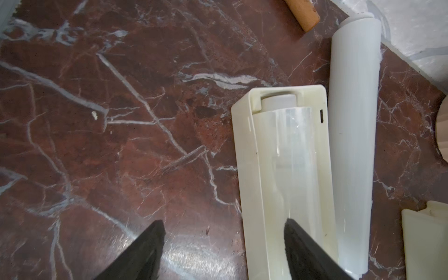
Query: Move the jaws to point at the plastic wrap roll located at (357, 39): how far each way?
[A] 179 mm to the right, 105 mm up
[B] 179 mm to the left, 105 mm up
[C] 179 mm to the right, 105 mm down
[D] 179 mm to the left, 105 mm down
Result: [A]
Query: Along the line the hand is pointing, how far ahead of the fingertips does the plastic wrap roll located at (357, 39) lie?
[A] 180 mm
[B] 385 mm
[C] 123 mm
[D] 263 mm
Result: [A]
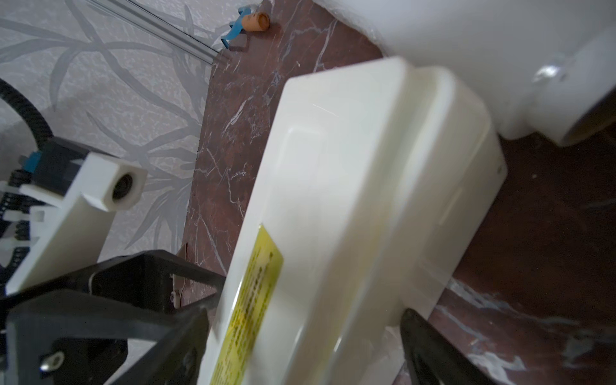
Query: Move the jaws to point at the yellow-green label: how far each way in mm?
Result: 18 mm to the left, 13 mm up.
Query: Along the line the hand is pointing, how far ahead of the fingertips does the yellow-green label lie?
[A] 11 mm
[B] 21 mm
Result: [A]
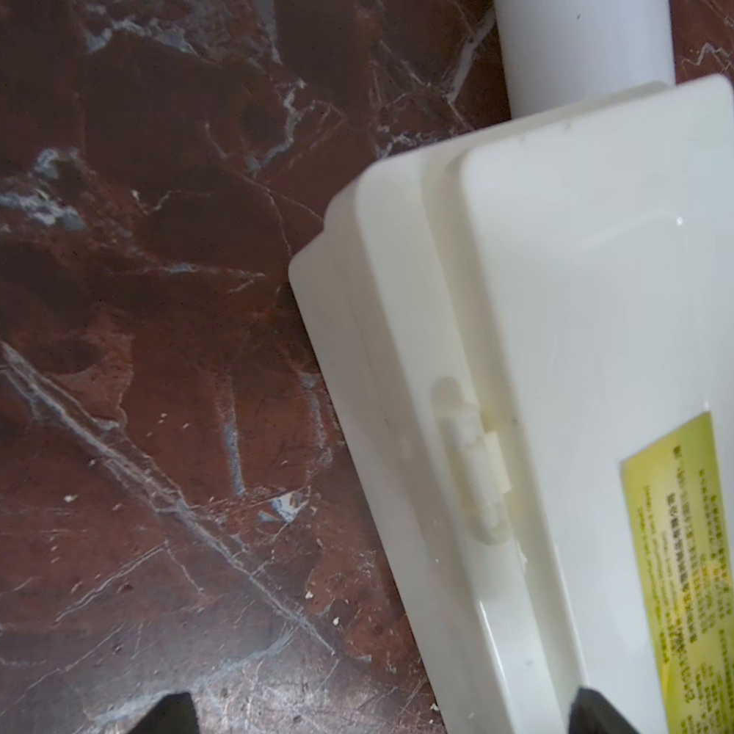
Query: Move the jaws to point at the yellow-green label located at (673, 472): how far each way?
[A] 72 mm to the left, 26 mm up
[B] 72 mm to the right, 26 mm up
[C] 72 mm to the right, 26 mm down
[D] 72 mm to the left, 26 mm down
Result: [B]
Query: Along the line the hand is pointing, how far ahead of the fingertips does the yellow-green label located at (673, 472) lie?
[A] 42 mm
[B] 88 mm
[C] 61 mm
[D] 127 mm
Result: [A]
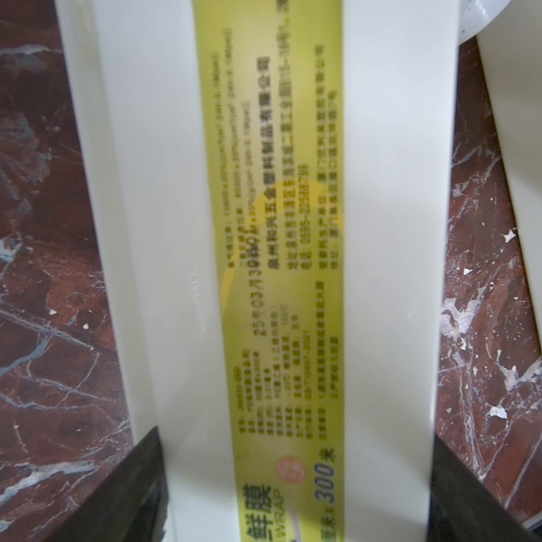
Query: Move the jaws to point at the yellow-green label located at (268, 44): how far each way?
[A] 5 mm to the left, 99 mm up
[B] 5 mm to the left, 99 mm down
Result: [A]
Query: Along the line the hand is pointing, how far ahead of the fingertips does the yellow-green label located at (268, 44) lie?
[A] 13 mm
[B] 27 mm
Result: [A]
